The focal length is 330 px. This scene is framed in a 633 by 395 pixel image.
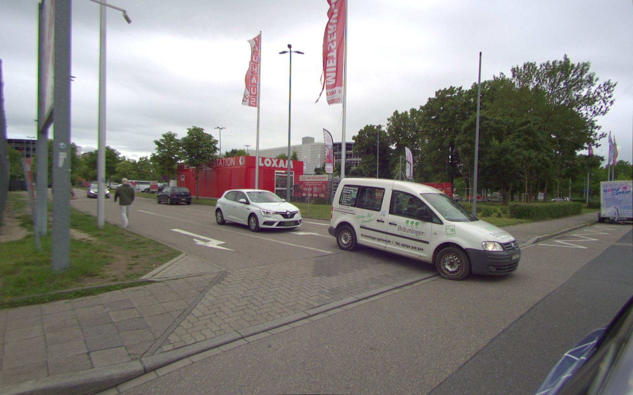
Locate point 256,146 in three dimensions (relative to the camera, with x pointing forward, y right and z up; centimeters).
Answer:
(2253, -386, 315)

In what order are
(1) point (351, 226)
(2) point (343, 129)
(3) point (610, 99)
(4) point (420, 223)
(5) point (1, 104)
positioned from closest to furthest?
(4) point (420, 223), (1) point (351, 226), (5) point (1, 104), (2) point (343, 129), (3) point (610, 99)

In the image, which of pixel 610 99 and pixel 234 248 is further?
pixel 610 99

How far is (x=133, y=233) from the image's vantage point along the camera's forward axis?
10300 mm

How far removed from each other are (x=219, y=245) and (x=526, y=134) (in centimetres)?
3919

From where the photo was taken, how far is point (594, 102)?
1489 inches

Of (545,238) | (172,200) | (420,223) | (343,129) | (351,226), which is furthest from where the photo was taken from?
(172,200)

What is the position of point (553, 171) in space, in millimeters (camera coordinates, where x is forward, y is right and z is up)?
(44950, 33143, 2888)

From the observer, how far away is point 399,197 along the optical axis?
24.8ft

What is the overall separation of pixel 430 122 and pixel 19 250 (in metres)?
67.0

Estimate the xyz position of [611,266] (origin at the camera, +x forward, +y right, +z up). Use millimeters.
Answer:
(7121, 6499, -1529)

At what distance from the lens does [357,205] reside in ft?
26.4

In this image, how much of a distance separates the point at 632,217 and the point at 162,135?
127 ft

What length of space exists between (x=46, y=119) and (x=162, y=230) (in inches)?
197

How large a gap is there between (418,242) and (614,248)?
7608mm

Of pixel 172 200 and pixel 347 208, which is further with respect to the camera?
pixel 172 200

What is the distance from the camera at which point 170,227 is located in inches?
489

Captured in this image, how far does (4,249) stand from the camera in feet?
20.5

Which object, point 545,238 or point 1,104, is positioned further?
point 545,238

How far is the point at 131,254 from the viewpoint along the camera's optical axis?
6.82 m

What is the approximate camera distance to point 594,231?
48.2 ft

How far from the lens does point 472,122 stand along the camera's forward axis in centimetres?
3928

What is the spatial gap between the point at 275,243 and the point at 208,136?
2372 centimetres
